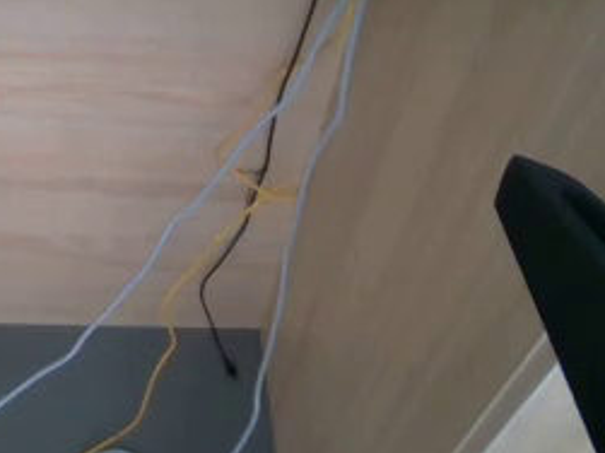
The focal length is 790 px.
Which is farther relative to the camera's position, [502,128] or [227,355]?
[227,355]

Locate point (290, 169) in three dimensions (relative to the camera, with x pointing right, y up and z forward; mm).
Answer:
(-17, 68, 1001)

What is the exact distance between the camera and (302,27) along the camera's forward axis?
2.812ft

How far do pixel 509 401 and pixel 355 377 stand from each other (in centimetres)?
28.1

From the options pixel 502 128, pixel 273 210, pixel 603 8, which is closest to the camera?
pixel 603 8

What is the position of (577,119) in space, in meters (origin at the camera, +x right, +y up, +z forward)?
(0.158, 0.063, 0.506)

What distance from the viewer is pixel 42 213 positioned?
1.00 metres

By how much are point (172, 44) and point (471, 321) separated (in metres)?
0.43

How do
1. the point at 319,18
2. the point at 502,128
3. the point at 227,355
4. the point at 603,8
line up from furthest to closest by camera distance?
the point at 227,355
the point at 319,18
the point at 502,128
the point at 603,8

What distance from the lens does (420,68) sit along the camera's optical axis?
2.320 ft

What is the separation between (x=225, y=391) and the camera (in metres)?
1.17

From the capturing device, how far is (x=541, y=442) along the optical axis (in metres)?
0.61

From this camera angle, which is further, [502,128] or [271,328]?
[271,328]

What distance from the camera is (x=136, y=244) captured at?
3.511 feet

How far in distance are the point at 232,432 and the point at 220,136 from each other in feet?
1.44

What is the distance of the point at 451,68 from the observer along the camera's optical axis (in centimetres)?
65.0

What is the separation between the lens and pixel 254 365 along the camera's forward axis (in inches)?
47.31

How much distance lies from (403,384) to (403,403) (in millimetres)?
17

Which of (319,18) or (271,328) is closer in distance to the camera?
(319,18)

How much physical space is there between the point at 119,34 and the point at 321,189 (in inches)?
11.70

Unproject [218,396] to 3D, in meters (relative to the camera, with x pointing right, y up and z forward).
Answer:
(-0.123, -0.251, 1.157)

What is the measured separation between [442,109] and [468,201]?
3.38 inches

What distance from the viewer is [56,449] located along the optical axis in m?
1.05
